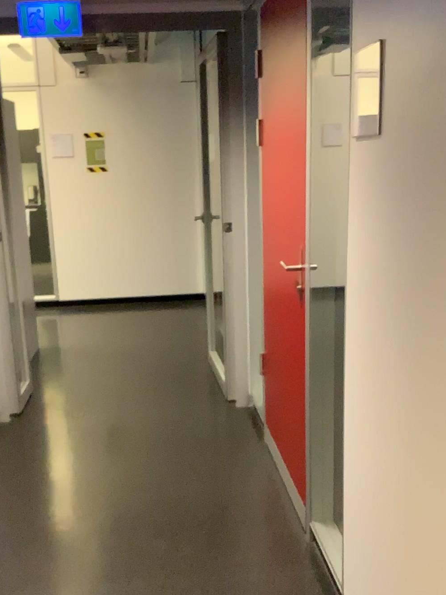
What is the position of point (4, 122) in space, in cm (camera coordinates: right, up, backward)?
(-124, 99, -408)

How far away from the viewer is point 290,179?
2.69 metres

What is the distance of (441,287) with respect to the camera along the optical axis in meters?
1.40

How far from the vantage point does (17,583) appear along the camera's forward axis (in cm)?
249

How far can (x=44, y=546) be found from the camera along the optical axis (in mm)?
2736

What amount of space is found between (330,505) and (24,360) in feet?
8.19

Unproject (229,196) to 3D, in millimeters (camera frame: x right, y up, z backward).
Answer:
(40, 612, -4407)

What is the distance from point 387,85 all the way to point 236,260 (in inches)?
103

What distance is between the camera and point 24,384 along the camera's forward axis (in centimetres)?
445

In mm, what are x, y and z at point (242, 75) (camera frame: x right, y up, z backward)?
(108, 1203, -3968)

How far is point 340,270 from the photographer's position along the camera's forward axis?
2.36m

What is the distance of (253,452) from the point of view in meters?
3.63

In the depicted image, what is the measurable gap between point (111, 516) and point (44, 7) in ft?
8.34

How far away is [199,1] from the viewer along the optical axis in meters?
3.76

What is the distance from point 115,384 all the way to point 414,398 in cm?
335

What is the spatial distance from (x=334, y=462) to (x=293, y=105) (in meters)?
1.26

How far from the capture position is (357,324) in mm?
2023

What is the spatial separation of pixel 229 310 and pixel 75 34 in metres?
1.79
